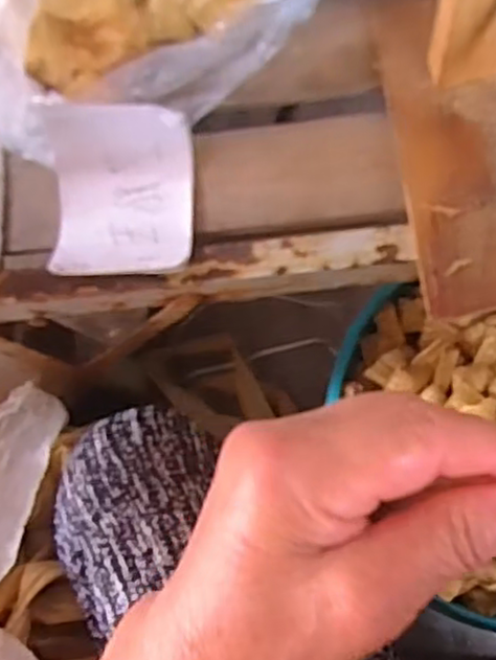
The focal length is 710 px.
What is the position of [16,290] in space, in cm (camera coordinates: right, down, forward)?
(-12.7, -1.9, 42.1)

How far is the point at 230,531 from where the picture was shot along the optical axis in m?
0.183

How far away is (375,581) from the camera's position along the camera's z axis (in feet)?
0.556

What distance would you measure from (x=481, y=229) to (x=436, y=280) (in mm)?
35

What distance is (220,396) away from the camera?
2.463 feet

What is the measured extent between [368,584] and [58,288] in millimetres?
293

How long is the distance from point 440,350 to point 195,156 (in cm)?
19.5

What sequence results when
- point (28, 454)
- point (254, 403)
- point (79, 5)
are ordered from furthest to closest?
1. point (254, 403)
2. point (28, 454)
3. point (79, 5)

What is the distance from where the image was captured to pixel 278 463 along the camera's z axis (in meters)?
0.174

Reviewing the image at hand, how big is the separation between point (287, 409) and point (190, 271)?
1.120ft

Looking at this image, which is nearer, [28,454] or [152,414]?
[152,414]

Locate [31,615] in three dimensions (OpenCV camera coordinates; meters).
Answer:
(-0.137, 0.186, 0.457)

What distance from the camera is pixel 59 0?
0.402 meters

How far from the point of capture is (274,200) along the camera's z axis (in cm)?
40.0

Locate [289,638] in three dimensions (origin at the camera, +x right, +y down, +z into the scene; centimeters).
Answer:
(1.1, 7.9, 17.3)

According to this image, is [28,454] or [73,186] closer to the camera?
[73,186]

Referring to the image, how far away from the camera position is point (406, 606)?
173 mm

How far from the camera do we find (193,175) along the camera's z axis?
0.416 meters

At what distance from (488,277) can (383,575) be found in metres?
0.222

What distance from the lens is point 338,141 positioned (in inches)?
15.57

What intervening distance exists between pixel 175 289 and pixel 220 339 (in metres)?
0.350

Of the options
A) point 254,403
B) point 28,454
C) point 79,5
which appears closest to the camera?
point 79,5
